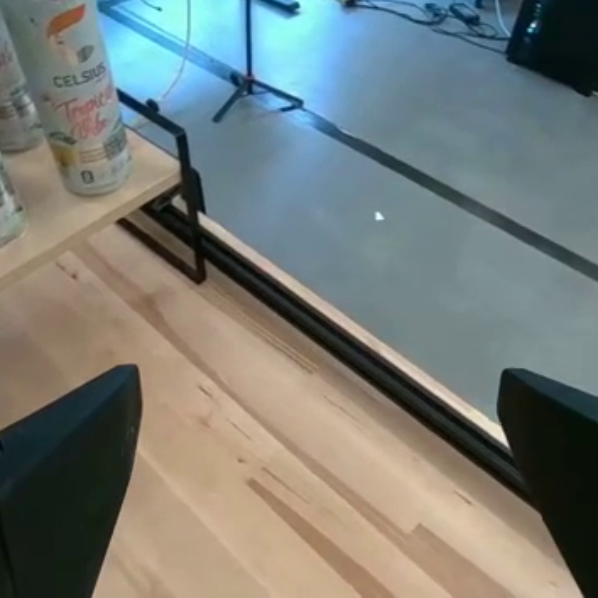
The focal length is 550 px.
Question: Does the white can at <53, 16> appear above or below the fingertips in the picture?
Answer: above

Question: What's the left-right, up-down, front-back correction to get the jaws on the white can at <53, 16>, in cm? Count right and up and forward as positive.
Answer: (-15.0, 9.8, 27.0)

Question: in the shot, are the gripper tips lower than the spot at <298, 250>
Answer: yes

